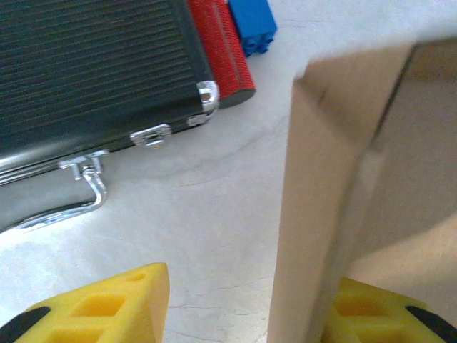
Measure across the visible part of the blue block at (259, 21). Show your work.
Physical size ~ 3.4 cm
Endpoints: (237, 29), (274, 16)
Apparent size = sqrt((274 - 237)**2 + (29 - 16)**2) = 39 px
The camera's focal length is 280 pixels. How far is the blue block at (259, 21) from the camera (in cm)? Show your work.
Depth = focal length * physical size / apparent size = 280 * 3.4 / 39 = 24.4 cm
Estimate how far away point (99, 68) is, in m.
0.173
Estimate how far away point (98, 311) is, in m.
0.072
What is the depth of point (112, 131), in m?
0.177
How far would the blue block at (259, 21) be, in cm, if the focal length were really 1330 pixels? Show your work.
Depth = focal length * physical size / apparent size = 1330 * 3.4 / 39 = 115.9 cm
